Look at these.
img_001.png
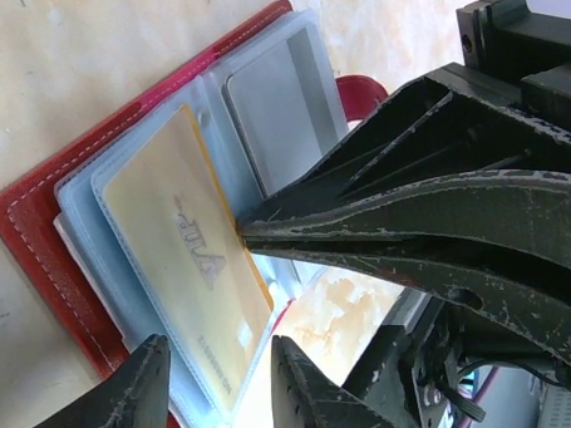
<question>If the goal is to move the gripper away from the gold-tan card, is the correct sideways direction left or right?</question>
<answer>Right</answer>
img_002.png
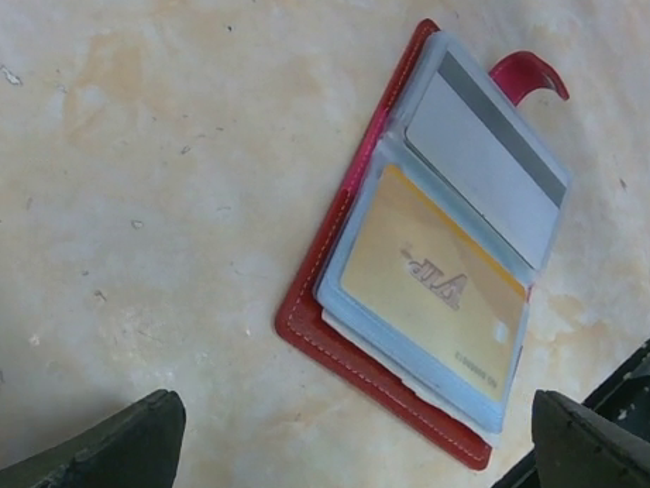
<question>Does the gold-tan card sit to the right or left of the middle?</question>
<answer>Right</answer>
